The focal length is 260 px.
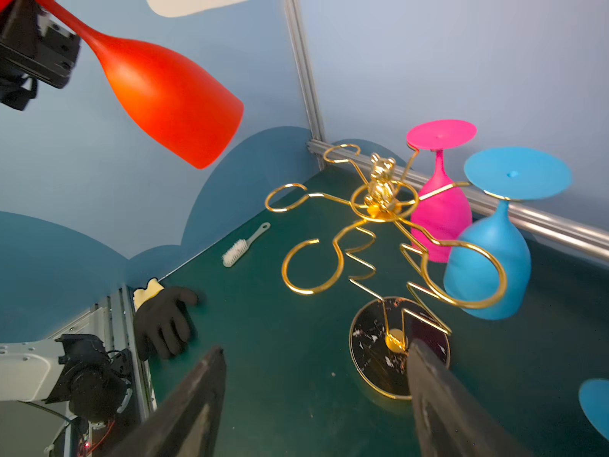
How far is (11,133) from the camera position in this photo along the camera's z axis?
0.502 metres

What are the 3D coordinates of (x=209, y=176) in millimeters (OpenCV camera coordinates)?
(-281, -147, 759)

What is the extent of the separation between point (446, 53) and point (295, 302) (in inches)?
21.72

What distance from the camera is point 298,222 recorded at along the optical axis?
0.756m

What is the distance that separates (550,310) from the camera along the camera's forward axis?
0.421m

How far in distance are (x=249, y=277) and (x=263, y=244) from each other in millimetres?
108

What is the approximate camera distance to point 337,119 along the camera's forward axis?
806 millimetres

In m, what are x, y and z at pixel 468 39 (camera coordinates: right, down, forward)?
(0.289, -0.311, 0.423)

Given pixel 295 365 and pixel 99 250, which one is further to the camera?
pixel 99 250

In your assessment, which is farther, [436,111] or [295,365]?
[436,111]

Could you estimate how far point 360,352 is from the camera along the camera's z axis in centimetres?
43.6

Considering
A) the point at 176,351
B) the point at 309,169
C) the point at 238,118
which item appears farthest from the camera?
the point at 309,169

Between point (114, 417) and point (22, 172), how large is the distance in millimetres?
487

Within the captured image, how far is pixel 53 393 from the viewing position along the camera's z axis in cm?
40.0

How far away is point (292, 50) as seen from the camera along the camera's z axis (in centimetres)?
74.8

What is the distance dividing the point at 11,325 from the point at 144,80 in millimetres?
778

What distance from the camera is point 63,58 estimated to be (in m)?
0.243

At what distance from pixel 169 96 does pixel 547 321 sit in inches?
23.26

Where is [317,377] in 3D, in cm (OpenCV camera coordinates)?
(2.2, 23.1, 44.6)

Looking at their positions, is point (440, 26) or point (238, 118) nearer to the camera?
point (238, 118)

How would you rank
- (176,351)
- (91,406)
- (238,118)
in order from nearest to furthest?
1. (238,118)
2. (91,406)
3. (176,351)

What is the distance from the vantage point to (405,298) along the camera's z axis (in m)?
0.482

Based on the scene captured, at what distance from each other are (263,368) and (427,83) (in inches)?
24.43
